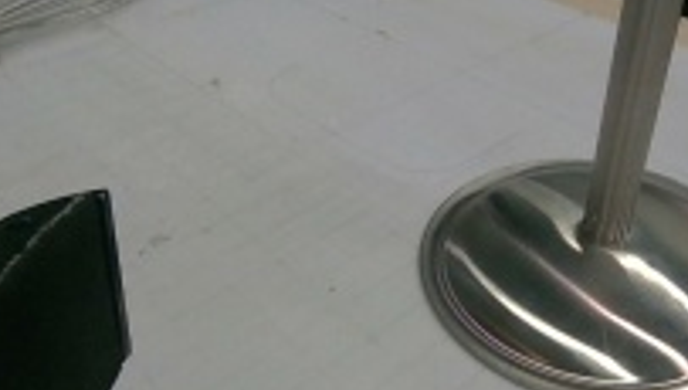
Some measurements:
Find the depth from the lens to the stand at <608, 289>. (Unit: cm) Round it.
27
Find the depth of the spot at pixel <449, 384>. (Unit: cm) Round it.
25
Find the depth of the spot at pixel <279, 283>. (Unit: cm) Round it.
30
